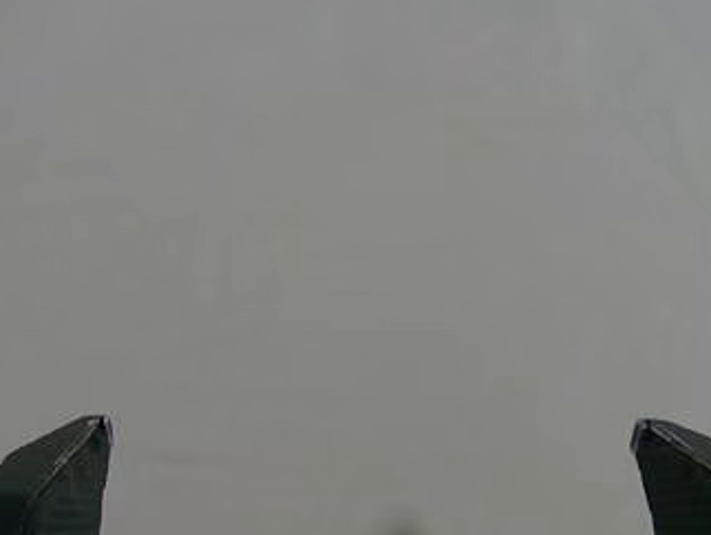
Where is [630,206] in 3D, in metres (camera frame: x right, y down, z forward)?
(0.062, -0.013, 0.207)

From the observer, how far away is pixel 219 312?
0.177 m

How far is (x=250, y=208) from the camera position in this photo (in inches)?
7.58

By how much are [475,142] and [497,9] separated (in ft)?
0.162

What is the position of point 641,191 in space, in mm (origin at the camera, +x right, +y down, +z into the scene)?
(65, -17, 211)

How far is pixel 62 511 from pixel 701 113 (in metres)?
0.194

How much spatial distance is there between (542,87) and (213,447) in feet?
0.409

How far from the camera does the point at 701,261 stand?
0.200m

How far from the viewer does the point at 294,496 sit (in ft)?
0.510

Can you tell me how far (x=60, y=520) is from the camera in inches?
3.32

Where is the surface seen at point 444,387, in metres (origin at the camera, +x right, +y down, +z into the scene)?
(0.017, 0.023, 0.171)

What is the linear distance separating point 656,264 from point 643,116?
46 mm

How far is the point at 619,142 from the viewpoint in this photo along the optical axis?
0.220 meters

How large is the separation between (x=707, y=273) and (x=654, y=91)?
5.6 centimetres

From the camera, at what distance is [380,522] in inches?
6.08

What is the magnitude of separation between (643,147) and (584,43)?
0.037 metres

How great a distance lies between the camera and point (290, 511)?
15.4cm

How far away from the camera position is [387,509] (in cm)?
15.6
